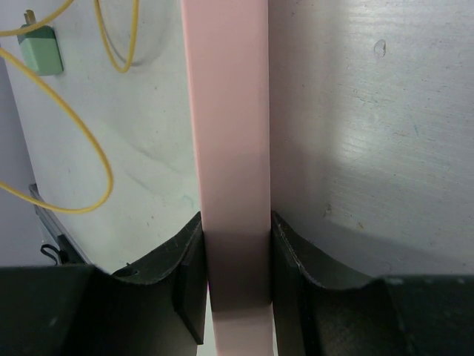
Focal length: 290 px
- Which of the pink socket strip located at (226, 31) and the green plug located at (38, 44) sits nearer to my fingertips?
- It would be the pink socket strip.
